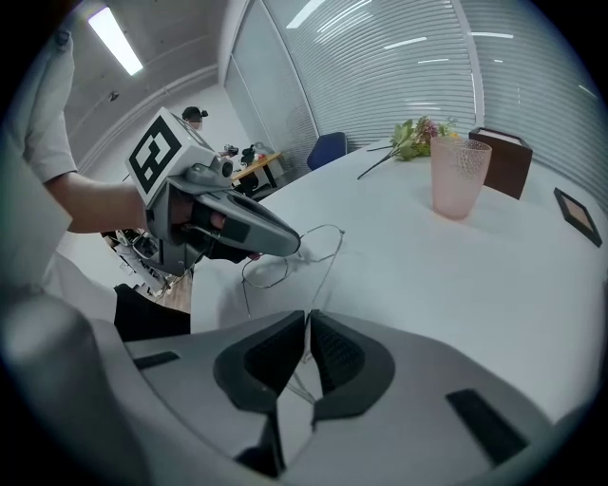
the spot at (219, 266)-to-spot at (244, 149) depth gap	217.5 centimetres
the spot at (389, 156) depth value	31.4 centimetres
depth at the spot at (410, 204)	19.8 centimetres
